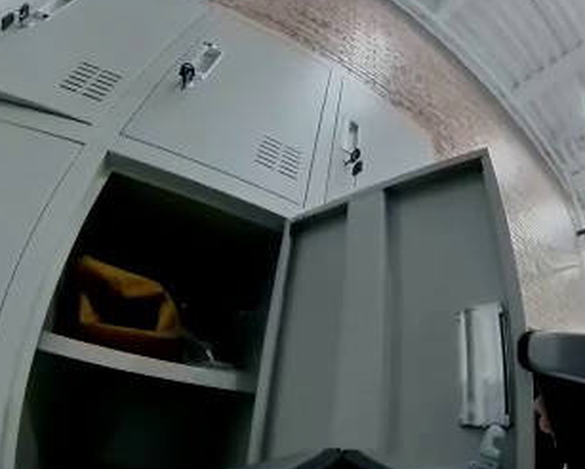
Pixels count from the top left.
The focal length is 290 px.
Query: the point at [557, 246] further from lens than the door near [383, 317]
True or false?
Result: true
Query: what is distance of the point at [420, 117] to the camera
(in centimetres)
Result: 174.7 centimetres
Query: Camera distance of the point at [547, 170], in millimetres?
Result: 3446 millimetres
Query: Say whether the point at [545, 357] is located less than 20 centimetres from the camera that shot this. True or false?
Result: true
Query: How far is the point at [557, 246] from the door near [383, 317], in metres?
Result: 3.397 metres
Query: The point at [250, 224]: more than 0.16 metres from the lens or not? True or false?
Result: true
